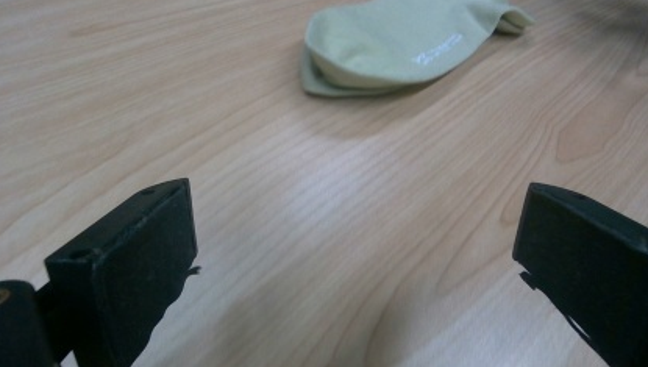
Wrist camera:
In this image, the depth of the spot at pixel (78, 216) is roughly 0.13 m.
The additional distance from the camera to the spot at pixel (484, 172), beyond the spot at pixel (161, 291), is 0.09 m.
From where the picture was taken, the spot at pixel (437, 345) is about 0.12 m away.
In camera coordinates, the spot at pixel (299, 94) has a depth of 0.18 m.
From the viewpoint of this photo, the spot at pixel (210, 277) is 0.12 m away.
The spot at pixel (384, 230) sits 0.14 m from the camera.
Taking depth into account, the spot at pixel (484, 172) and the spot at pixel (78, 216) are 0.18 m apart.
